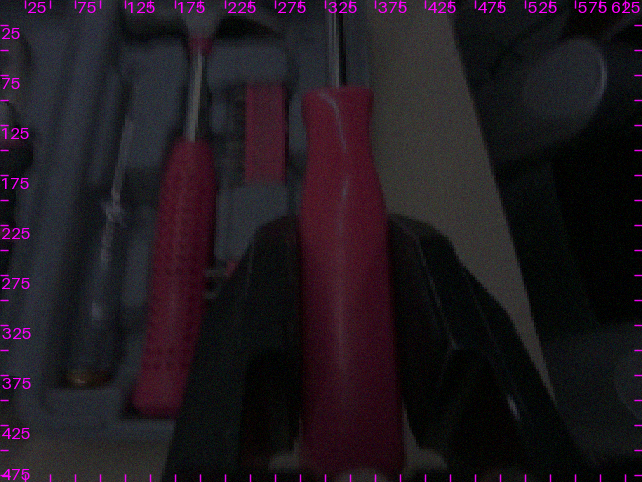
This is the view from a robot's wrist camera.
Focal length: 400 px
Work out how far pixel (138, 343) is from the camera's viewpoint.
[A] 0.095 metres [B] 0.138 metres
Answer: [B] 0.138 metres
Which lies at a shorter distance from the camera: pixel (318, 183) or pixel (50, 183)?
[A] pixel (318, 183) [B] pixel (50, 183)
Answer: [A] pixel (318, 183)
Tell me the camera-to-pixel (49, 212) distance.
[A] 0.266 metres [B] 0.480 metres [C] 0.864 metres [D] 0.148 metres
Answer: [D] 0.148 metres
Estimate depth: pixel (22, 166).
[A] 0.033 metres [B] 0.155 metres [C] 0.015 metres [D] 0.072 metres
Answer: [B] 0.155 metres
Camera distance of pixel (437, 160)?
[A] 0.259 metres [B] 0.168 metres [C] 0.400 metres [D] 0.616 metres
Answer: [B] 0.168 metres
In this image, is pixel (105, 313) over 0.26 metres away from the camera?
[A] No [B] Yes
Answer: [A] No
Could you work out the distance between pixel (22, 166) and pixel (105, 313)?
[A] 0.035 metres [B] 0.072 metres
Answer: [B] 0.072 metres
